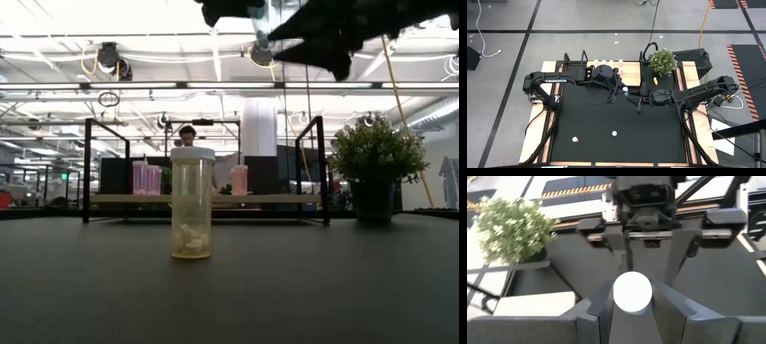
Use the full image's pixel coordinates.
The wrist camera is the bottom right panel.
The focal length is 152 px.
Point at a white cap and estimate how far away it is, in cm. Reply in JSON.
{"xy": [633, 292], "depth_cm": 9.5}
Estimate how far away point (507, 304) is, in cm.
37.2
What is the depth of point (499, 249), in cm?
32.8
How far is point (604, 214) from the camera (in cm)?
58.2
